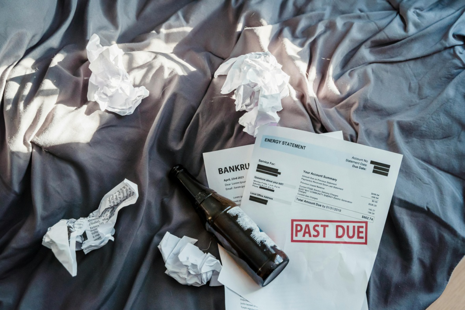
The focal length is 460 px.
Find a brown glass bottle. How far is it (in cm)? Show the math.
Position in the image: (234, 230)
Edges: (173, 167), (276, 275)
Span in the image = √((276 - 173)² + (275 - 167)²) = 149 px
True span ≈ 22.5 cm
Depth = focal length · true span / span in the image = 460 · 22.5 / 149 = 69.5 cm
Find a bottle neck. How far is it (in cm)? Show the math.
Position in the image: (190, 185)
Edges: (173, 167), (205, 198)
Span in the image = √((205 - 173)² + (198 - 167)²) = 45 px
True span ≈ 6.9 cm
Depth = focal length · true span / span in the image = 460 · 6.9 / 45 = 70.5 cm
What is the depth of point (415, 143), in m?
0.741
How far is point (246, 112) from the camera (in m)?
0.749
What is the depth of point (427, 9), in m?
0.808
